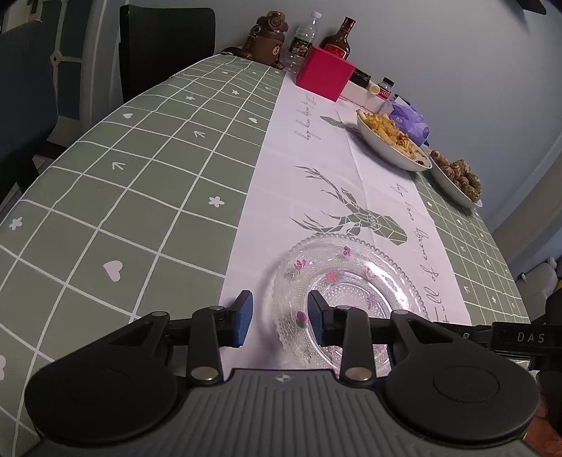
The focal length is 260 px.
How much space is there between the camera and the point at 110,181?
18.2 centimetres

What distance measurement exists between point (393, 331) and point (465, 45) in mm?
1098

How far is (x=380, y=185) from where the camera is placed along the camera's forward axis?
0.372 m

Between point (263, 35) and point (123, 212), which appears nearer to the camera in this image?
point (123, 212)

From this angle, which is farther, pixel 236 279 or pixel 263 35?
pixel 263 35

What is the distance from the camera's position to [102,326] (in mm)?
117

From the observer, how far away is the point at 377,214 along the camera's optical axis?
312mm

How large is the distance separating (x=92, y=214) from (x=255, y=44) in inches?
26.93

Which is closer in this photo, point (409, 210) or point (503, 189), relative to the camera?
point (409, 210)

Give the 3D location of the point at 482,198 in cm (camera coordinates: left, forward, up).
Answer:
(-107.3, 109.4, 19.6)

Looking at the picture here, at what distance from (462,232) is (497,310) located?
177 millimetres

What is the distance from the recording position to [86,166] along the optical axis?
18.0 cm

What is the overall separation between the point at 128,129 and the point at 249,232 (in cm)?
18.2

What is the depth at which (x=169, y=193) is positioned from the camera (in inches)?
7.93

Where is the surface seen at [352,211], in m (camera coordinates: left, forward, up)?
(-0.080, 0.291, 0.027)

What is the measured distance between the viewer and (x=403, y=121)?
26.09 inches

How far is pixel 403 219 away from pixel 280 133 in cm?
21.0

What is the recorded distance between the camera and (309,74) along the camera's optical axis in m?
0.569

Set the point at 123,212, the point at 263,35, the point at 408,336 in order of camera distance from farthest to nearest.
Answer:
the point at 263,35 → the point at 123,212 → the point at 408,336

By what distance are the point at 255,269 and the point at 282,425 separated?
147 mm

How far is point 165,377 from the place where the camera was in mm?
55

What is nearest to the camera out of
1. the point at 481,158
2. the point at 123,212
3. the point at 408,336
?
the point at 408,336

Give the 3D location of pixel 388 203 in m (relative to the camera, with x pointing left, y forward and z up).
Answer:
(-0.148, 0.343, 0.045)
